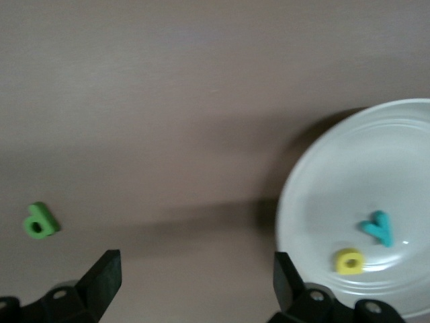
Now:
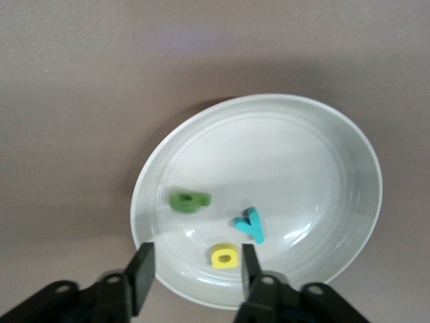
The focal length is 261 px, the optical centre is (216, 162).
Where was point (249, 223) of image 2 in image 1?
[378, 226]
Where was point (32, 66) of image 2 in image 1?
[200, 89]
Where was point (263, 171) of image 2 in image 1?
[389, 175]
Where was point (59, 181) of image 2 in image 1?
[205, 187]
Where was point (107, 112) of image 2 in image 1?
[253, 124]
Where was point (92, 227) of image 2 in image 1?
[226, 231]
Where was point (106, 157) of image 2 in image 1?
[248, 165]
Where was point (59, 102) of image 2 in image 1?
[216, 118]
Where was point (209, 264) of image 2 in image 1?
[333, 269]
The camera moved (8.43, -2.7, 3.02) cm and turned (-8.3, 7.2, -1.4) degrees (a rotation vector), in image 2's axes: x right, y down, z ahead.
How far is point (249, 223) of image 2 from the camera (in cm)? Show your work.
Same point in image 1: (378, 226)
Lens distortion: small
Corrected for the turn = (378, 226) rotated by (8.3, -7.2, 1.4) degrees = (331, 187)
Disparity in x = 331 - 249 = 82 px
Pixels from centre = 331 - 216 = 115 px
Depth = (focal length * move right - pixels from centre * move ahead) / disparity = (261 * 8.43 - 115 * 3.02) / 82 = (2200.23 - 347.3) / 82 = 1852.93 / 82 = 22.6 cm
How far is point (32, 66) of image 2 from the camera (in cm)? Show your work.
Same point in image 1: (200, 89)
Lens distortion: small
Corrected for the turn = (200, 89) rotated by (8.3, -7.2, 1.4) degrees = (167, 44)
Disparity in x = 167 - 32 = 135 px
Pixels from centre = 167 - 216 = -49 px
Depth = (focal length * move right - pixels from centre * move ahead) / disparity = (261 * 8.43 - (-49) * 3.02) / 135 = (2200.23 - (-147.98)) / 135 = 2348.21 / 135 = 17.4 cm
